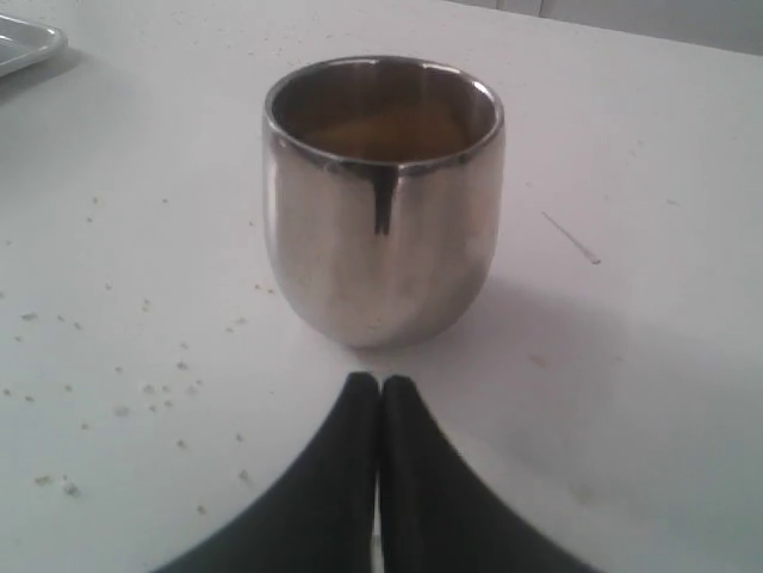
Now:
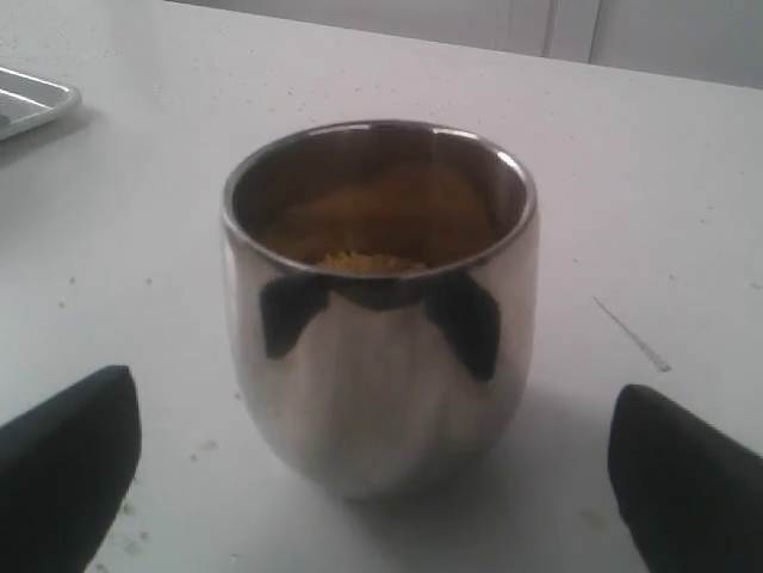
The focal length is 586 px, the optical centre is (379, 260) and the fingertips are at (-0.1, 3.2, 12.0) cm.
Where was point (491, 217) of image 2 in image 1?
[466, 138]
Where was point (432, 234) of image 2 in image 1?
[420, 153]
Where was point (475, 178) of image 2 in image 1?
[454, 108]
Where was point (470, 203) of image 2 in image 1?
[449, 129]
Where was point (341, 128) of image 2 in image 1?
[352, 61]
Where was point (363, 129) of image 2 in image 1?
[369, 63]
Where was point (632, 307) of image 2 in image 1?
[573, 218]
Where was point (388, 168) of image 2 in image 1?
[386, 97]
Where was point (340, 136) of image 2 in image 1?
[352, 68]
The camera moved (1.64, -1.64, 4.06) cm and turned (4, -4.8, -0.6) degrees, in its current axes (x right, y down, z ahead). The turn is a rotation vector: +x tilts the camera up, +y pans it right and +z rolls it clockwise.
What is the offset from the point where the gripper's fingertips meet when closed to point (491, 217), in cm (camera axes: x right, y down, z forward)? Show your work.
Same point in image 1: (466, 138)
Lens distortion: small
Corrected for the turn = (466, 138) rotated by (-4, 4.8, 0.6) degrees = (517, 180)
Disparity in y = 180 - 217 = -37 px
Pixels from centre = 180 - 260 = -80 px
Depth = (focal length * move down - pixels from centre * move ahead) / disparity = (586 * (-1.64) - (-80) * 4.06) / (-37) = (-961.04 - (-324.8)) / (-37) = -636.24 / (-37) = 17.2 cm
Right of the camera = (x - centre x) * depth / focal length = (491 - 379) * 17.2 / 586 = 3.3 cm
Down from the camera = (y - centre y) * depth / focal length = (217 - 260) * 17.2 / 586 = -1.3 cm
Offset = (right, down, depth) - fingertips = (3.3, -1.3, 17.2) - (-0.1, 3.2, 12.0) = (3.4, -4.5, 5.2) cm
Would closing now pinch that exact spot? no
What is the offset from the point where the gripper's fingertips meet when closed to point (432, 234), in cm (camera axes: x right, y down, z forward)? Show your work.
Same point in image 1: (420, 153)
Lens distortion: small
Corrected for the turn = (420, 153) rotated by (-4, 4.8, 0.6) degrees = (470, 195)
Disparity in y = 195 - 234 = -39 px
Pixels from centre = 195 - 260 = -65 px
Depth = (focal length * move down - pixels from centre * move ahead) / disparity = (586 * (-1.64) - (-65) * 4.06) / (-39) = (-961.04 - (-263.9)) / (-39) = -697.14 / (-39) = 17.9 cm
Right of the camera = (x - centre x) * depth / focal length = (432 - 379) * 17.9 / 586 = 1.6 cm
Down from the camera = (y - centre y) * depth / focal length = (234 - 260) * 17.9 / 586 = -0.8 cm
Offset = (right, down, depth) - fingertips = (1.6, -0.8, 17.9) - (-0.1, 3.2, 12.0) = (1.7, -4.0, 5.9) cm
Would closing now pinch that exact spot? no
